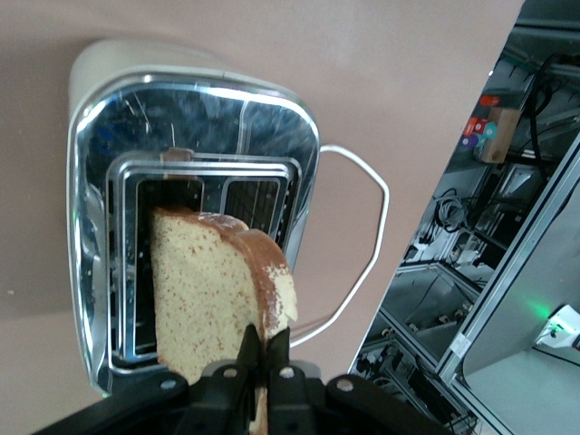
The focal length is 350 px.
Euclidean the bread at 217,299–the point at 512,255 - 137.2 cm
Euclidean the point at 368,294–the point at 263,314 - 60.2 cm
Euclidean the point at 103,345–the point at 308,69 - 34.9 cm
Euclidean the point at 59,112–the point at 534,227 - 138.4 cm
farther object (the point at 103,345 | the bread at 217,299) - the point at 103,345
measured depth of the point at 534,227 - 120.6 cm
which nearer the point at 368,294 vs the point at 59,112 - the point at 59,112
proximity winner the point at 308,69 vs the point at 263,314 - the point at 263,314
